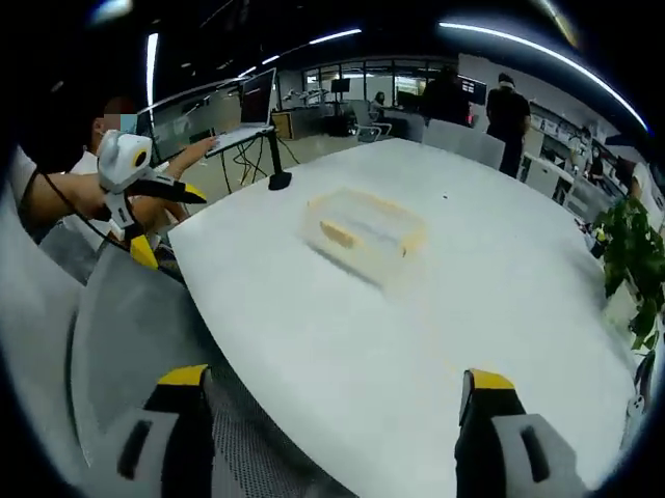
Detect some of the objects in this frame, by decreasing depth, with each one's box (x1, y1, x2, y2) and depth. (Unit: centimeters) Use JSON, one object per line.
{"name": "black monitor", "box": [330, 79, 350, 93], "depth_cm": 366.0}
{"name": "white office chair", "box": [349, 100, 392, 142], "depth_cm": 254.3}
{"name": "white office chair", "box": [422, 119, 469, 154], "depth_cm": 92.4}
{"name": "gray chair", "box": [422, 119, 505, 169], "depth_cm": 84.4}
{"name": "white office chair", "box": [457, 129, 505, 170], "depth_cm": 79.8}

